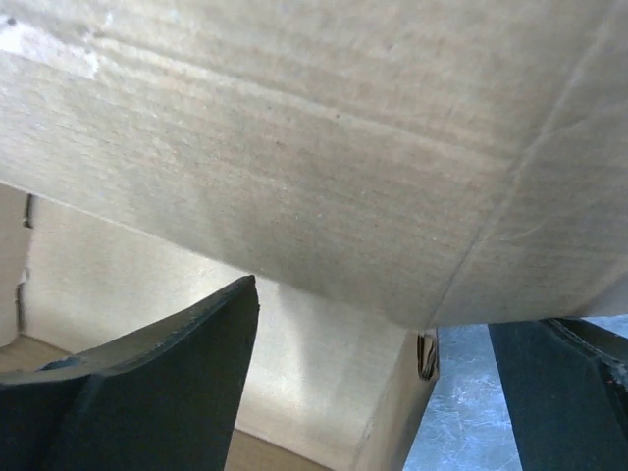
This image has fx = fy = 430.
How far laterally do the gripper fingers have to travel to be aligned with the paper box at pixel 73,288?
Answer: 131 millimeters left.
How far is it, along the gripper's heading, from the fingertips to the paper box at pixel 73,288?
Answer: Approximately 17 millimeters.
